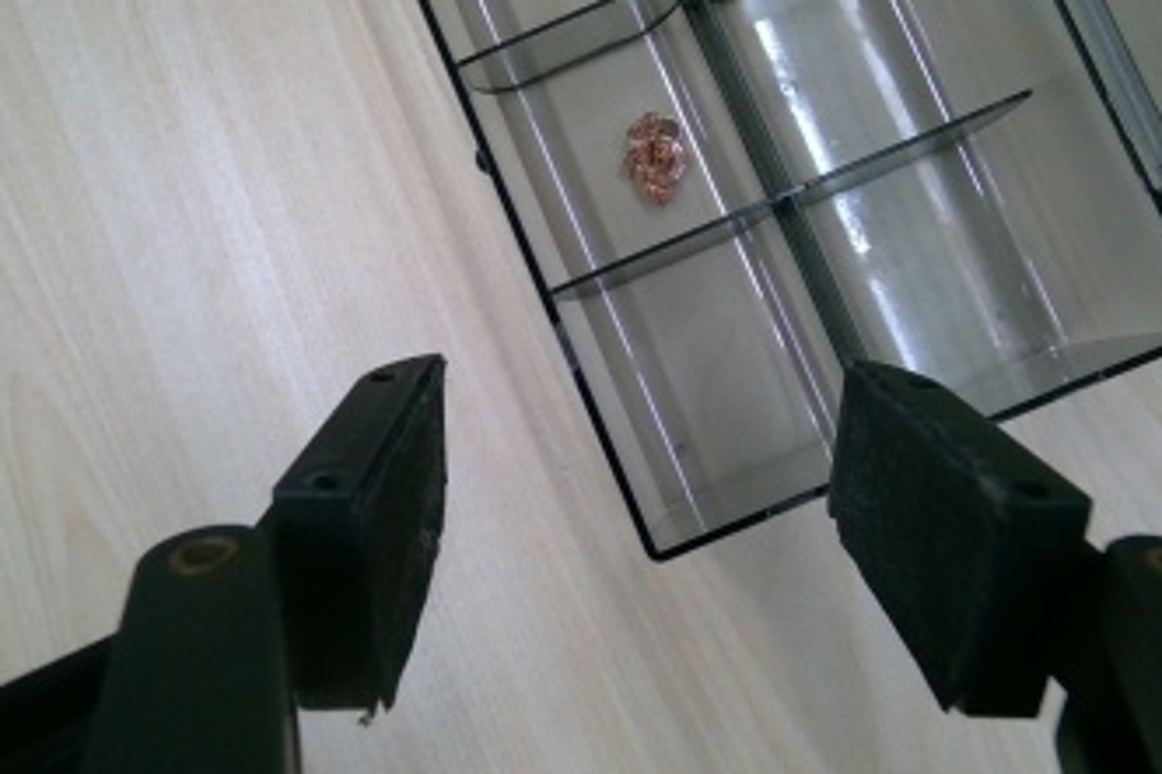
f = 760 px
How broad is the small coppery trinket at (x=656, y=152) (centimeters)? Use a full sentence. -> From the image, the width of the small coppery trinket at (x=656, y=152) is estimated at 1.6cm.
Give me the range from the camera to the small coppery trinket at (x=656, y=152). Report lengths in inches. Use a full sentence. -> The small coppery trinket at (x=656, y=152) appears at a camera distance of 7.9in.
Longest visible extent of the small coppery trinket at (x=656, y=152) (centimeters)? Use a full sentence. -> End to end, the small coppery trinket at (x=656, y=152) spans about 2.4cm.
